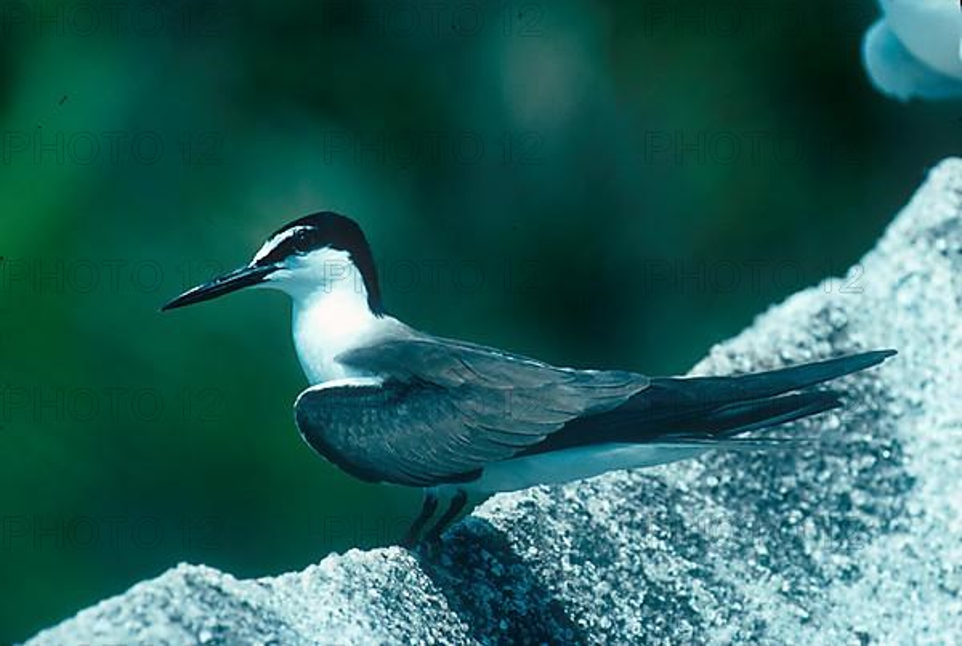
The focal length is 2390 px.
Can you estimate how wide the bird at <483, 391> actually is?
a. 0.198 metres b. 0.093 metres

b

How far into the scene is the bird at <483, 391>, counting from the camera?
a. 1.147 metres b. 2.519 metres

a

